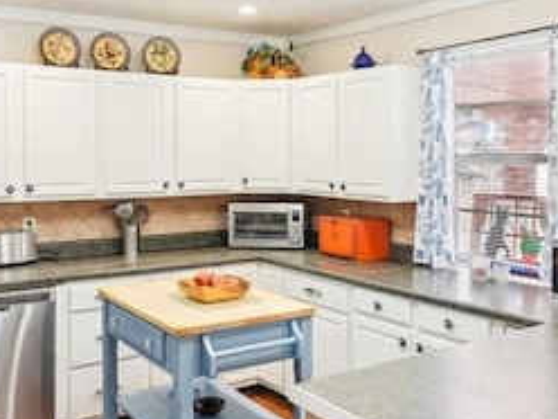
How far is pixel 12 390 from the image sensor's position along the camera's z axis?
144 inches

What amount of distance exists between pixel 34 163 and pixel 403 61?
88.4 inches

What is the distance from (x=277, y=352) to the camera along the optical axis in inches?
111

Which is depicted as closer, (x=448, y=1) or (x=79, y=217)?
(x=448, y=1)

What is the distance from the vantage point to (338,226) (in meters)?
4.32

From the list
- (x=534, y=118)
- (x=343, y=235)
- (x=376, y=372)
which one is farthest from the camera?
(x=343, y=235)

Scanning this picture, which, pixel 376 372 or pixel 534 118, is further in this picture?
pixel 534 118

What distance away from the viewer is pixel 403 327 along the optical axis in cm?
340

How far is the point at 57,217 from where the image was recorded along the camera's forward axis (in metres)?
4.34

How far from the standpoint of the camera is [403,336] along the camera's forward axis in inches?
134

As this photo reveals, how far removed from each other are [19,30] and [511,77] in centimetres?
289

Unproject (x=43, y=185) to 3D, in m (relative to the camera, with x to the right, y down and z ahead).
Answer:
(-1.34, -0.15, 4.00)

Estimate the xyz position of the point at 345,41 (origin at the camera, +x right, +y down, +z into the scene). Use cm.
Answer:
(46, -115, 456)

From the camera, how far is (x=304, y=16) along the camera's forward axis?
14.2ft

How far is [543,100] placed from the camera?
3.42 meters

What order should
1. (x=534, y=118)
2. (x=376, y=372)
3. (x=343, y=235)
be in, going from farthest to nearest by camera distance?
(x=343, y=235)
(x=534, y=118)
(x=376, y=372)

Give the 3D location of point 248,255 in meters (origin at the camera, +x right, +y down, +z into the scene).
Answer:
(-0.18, 0.28, 4.45)

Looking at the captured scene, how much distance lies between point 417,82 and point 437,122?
0.96 ft

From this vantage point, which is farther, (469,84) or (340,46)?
(340,46)

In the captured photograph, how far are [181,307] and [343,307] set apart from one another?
118 cm

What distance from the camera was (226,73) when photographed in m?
4.93

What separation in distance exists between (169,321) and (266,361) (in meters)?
0.44

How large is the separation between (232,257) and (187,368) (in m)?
1.80
